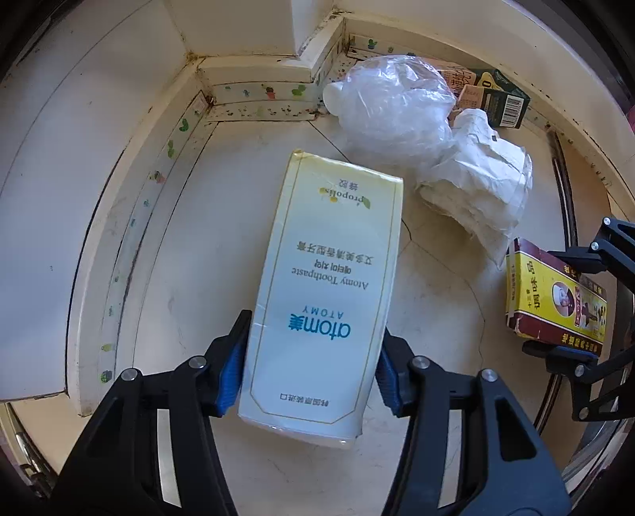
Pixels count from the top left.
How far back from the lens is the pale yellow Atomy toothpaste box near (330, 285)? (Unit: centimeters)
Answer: 9 centimeters.
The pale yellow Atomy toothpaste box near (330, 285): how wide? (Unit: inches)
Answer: 2 inches.
